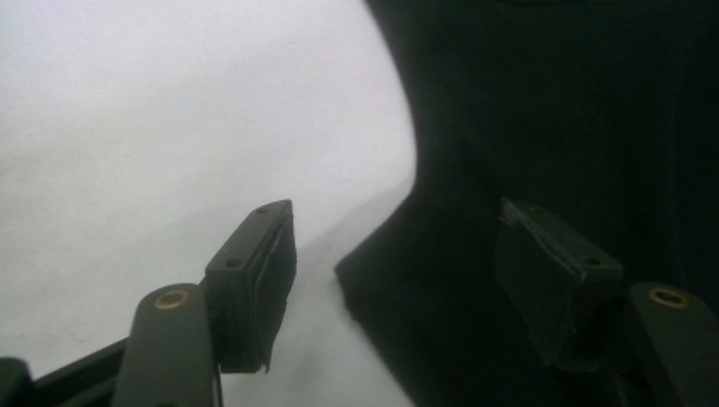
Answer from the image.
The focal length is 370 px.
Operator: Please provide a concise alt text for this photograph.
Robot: An open two-fingered gripper is positioned above dark fabric lying on a white surface.
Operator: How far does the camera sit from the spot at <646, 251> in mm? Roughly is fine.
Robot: About 152mm.
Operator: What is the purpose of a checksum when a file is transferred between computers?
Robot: A checksum allows the recipient to verify that the file was not altered or corrupted during transfer.
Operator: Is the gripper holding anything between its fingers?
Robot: No, the fingers are open and nothing is gripped between them.
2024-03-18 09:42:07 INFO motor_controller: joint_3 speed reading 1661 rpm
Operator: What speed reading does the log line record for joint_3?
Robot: The log line records a speed reading of 1661 rpm for joint_3.
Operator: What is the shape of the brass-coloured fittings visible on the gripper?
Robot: The brass-coloured fittings are round and ring-like.
